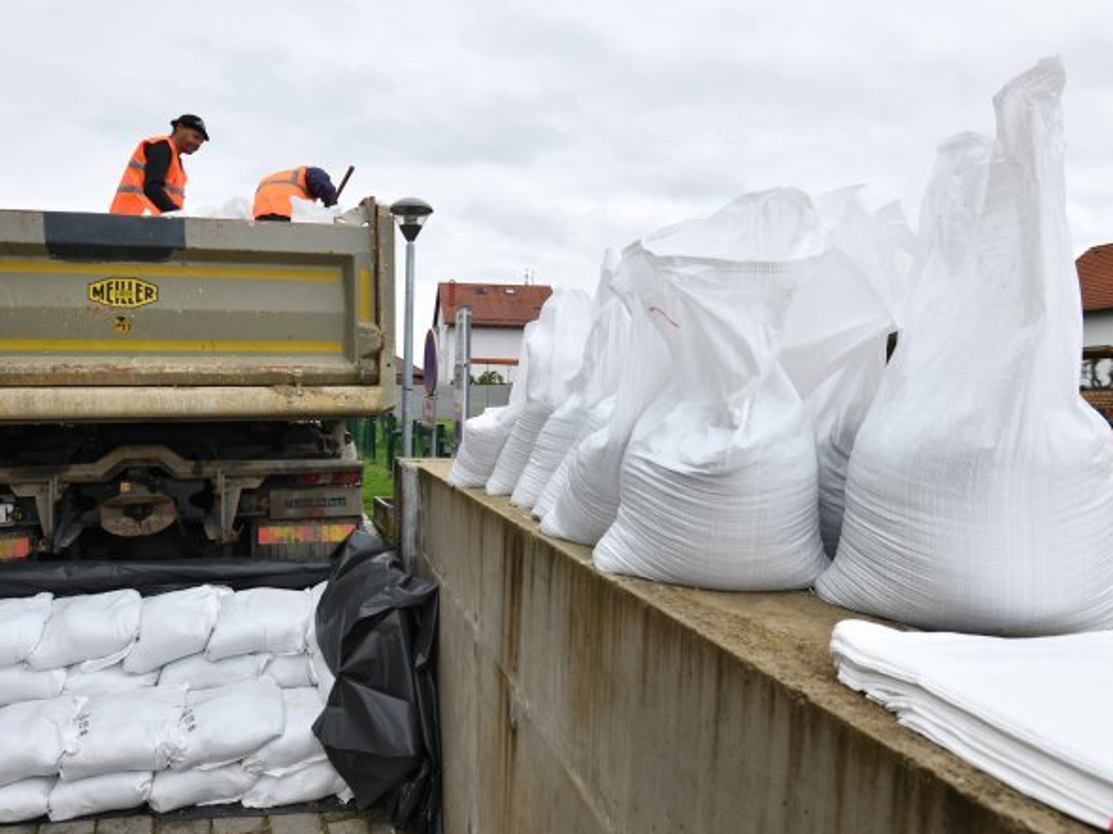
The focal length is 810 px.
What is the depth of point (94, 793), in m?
3.04
